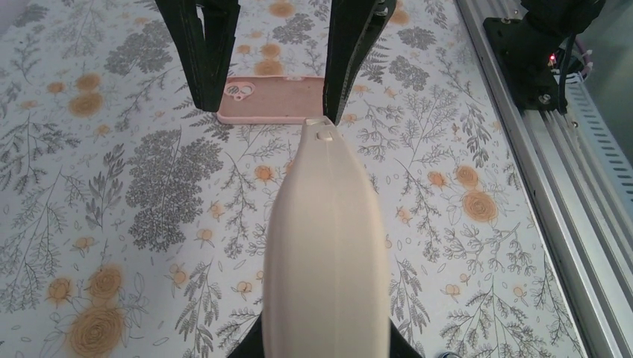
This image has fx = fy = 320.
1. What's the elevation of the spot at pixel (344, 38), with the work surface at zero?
approx. 23.0 centimetres
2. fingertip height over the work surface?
approx. 22.2 centimetres
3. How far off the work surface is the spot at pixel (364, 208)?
approx. 26.0 centimetres
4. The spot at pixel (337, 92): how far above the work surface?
approx. 20.8 centimetres
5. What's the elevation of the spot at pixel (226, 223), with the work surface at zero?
approx. 0.0 centimetres
